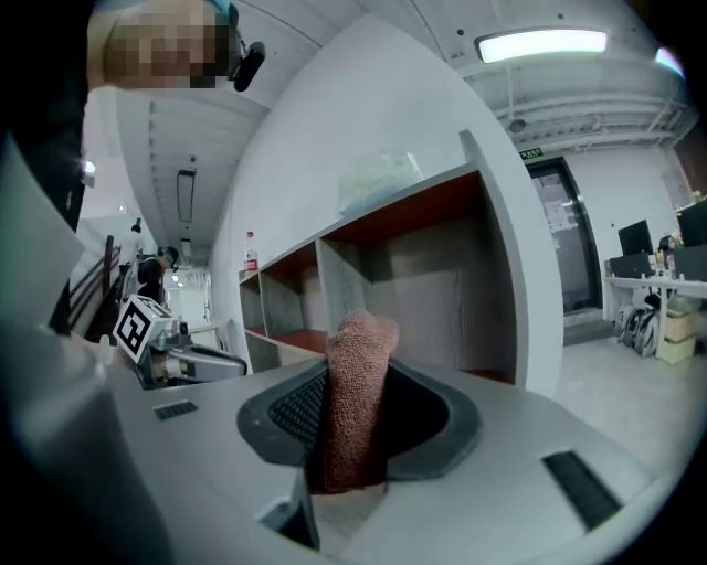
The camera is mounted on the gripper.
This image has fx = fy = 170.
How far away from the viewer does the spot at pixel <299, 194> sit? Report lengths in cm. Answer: about 56 cm
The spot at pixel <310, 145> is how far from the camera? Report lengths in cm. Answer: about 53 cm
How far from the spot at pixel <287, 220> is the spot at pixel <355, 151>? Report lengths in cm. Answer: about 37 cm
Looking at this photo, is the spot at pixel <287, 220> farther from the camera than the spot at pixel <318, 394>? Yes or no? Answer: yes
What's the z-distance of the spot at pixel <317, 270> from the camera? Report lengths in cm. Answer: about 50 cm
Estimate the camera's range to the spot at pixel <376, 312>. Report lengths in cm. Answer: about 37 cm
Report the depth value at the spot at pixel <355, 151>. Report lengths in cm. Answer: about 39 cm
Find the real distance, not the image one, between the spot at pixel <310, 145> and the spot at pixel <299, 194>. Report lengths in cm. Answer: about 21 cm
